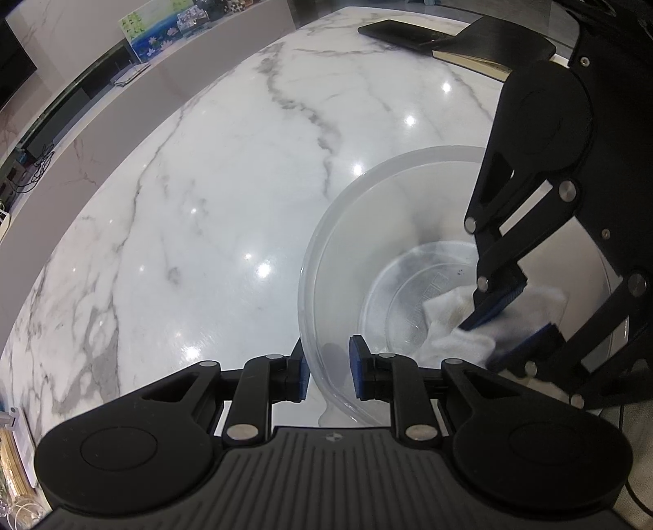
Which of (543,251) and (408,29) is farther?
(408,29)

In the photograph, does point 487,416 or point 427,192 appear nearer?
point 487,416

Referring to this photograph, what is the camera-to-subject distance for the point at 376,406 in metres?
0.129

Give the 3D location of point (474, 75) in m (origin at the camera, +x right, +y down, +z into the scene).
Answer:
(0.146, -0.201, 0.239)

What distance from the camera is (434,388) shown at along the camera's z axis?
0.086 m

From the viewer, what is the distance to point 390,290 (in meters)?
0.166

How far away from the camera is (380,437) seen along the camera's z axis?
60 millimetres

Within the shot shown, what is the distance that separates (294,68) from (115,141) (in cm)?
82.6

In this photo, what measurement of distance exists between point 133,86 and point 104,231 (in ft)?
2.698

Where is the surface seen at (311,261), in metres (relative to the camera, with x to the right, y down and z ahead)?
(-0.010, -0.006, 0.155)

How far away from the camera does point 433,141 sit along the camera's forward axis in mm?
206

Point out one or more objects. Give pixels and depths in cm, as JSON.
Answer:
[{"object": "black notebook", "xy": [502, 49], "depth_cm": 22.9}, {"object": "white marble table", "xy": [203, 203], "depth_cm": 22.2}, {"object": "dark phone", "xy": [396, 32], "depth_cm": 28.3}]

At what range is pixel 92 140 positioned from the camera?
0.676 m

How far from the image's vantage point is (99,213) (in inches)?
10.21

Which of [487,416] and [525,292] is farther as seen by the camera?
[525,292]

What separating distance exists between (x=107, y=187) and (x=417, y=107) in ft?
1.124

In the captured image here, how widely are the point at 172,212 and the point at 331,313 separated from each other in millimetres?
167

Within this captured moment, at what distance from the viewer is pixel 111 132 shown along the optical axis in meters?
0.716
